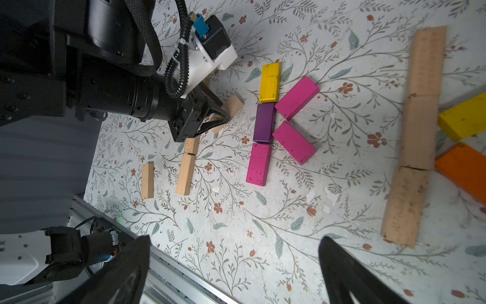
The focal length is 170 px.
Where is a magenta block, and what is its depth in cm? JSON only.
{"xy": [304, 90], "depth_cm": 25.1}
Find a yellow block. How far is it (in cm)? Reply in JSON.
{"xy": [270, 70], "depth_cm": 28.4}
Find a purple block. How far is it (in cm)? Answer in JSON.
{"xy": [265, 109], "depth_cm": 27.7}
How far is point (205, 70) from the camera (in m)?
0.209
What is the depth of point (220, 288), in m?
0.280
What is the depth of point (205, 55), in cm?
20.0
